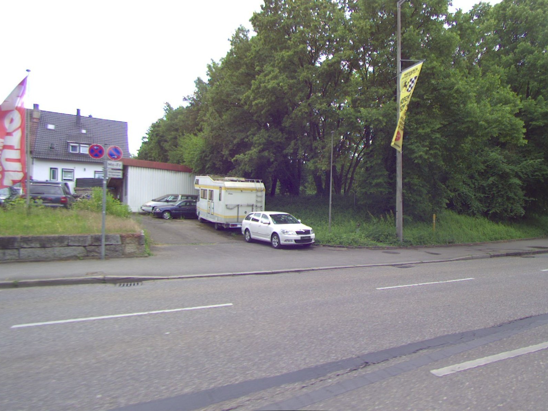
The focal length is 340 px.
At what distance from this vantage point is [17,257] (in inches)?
369

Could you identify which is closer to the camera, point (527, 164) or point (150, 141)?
point (527, 164)

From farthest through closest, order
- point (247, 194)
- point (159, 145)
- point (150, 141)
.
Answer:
1. point (150, 141)
2. point (159, 145)
3. point (247, 194)

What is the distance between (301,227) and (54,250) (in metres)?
8.25

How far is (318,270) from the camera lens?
8760 millimetres

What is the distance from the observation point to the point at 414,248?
13.7 metres

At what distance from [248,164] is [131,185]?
12.4 meters

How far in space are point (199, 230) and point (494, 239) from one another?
16.3 metres

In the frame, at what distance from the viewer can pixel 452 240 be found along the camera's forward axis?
55.4ft

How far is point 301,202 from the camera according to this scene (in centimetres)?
2303

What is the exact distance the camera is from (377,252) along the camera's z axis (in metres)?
12.4

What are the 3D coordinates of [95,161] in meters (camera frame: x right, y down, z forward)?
(-21.56, -5.11, 42.31)

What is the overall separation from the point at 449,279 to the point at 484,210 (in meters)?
24.4

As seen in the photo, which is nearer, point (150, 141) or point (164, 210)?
point (164, 210)

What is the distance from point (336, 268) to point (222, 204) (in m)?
10.1

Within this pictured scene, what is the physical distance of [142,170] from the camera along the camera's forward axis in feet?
92.3

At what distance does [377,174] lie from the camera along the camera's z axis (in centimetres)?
1731

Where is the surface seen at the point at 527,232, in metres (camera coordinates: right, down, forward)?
(17.11, 1.73, 21.76)

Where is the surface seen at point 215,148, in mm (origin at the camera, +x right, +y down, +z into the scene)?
(-4487, -4208, 26468)

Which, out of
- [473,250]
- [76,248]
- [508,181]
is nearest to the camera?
[76,248]

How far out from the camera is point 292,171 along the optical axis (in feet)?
88.5

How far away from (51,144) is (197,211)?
30.6m

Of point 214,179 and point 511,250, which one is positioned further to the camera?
point 214,179
